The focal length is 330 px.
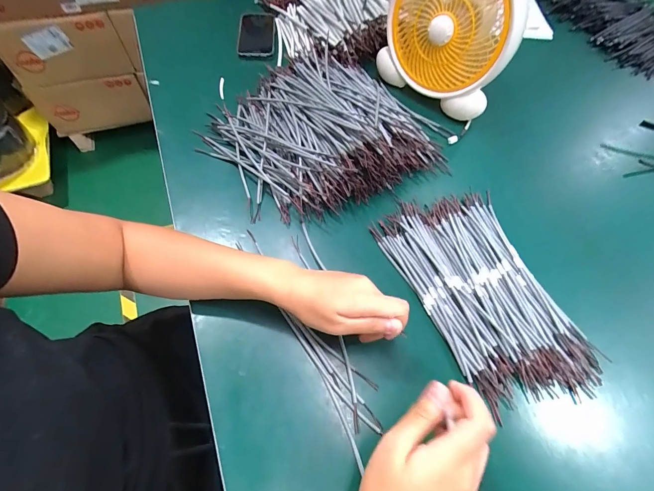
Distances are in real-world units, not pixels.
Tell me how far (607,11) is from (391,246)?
0.777 m

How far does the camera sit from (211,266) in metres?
0.378

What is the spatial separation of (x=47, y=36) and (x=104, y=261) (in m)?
1.391

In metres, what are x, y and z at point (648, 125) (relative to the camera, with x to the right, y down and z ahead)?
(0.583, -0.218, 0.594)

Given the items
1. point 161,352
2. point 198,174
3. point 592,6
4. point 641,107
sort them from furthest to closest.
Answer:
point 592,6 > point 641,107 > point 198,174 > point 161,352

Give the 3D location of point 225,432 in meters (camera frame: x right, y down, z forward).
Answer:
(-0.106, 0.196, 0.344)

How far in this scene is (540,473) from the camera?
339 millimetres

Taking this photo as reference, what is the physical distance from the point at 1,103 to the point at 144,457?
164.6 centimetres

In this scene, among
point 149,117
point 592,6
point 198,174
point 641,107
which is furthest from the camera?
point 149,117

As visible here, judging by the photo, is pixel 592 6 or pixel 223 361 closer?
pixel 223 361

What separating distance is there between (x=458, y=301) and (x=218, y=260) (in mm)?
297

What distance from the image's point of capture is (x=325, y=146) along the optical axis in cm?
49.7

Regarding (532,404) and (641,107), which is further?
(641,107)

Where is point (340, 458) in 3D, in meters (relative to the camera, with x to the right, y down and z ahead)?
(0.014, 0.220, 0.338)

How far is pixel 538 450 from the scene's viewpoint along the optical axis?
34.8cm

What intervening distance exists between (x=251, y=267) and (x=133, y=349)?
0.738 ft

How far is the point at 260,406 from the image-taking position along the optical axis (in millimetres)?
355

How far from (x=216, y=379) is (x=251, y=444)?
0.077 meters

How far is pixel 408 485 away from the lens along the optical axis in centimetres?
24.3

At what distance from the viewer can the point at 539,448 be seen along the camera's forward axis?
0.348 m

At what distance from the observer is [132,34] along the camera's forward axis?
1205 mm

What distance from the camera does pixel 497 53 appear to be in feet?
1.529

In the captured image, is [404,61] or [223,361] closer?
[223,361]
